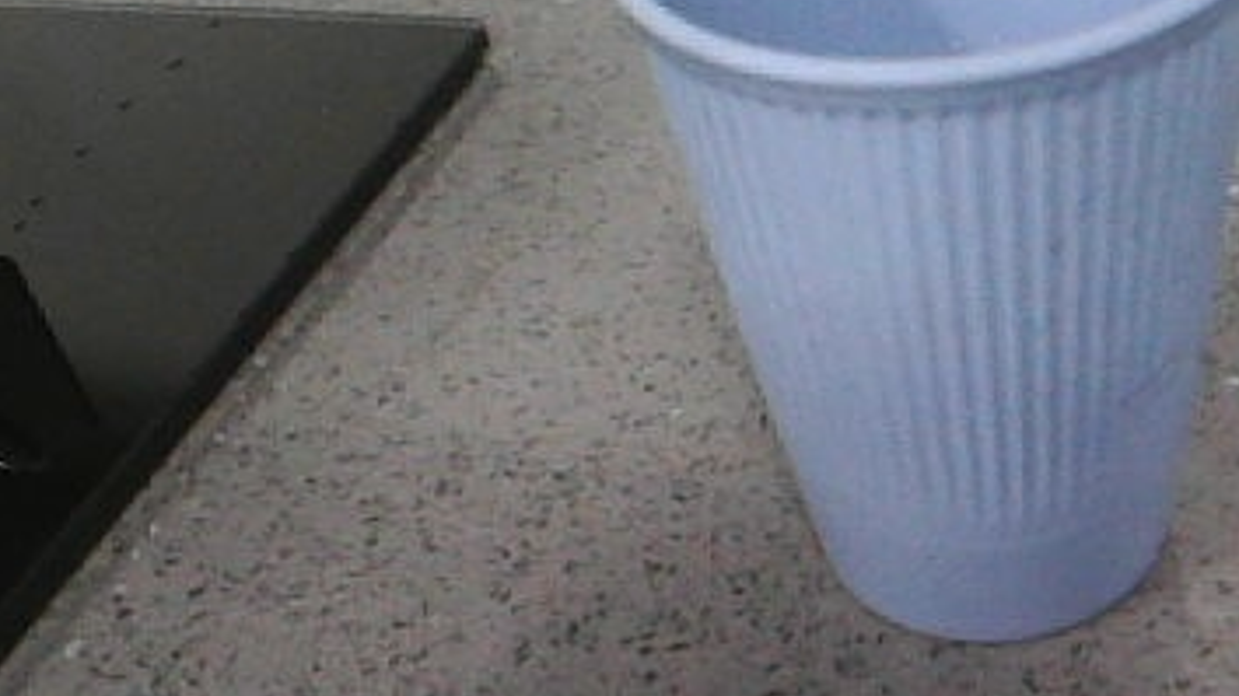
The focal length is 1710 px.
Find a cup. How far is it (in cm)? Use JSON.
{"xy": [943, 5], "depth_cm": 24.5}
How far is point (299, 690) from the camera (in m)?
0.261
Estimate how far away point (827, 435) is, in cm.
22.4
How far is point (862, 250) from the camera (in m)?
0.191
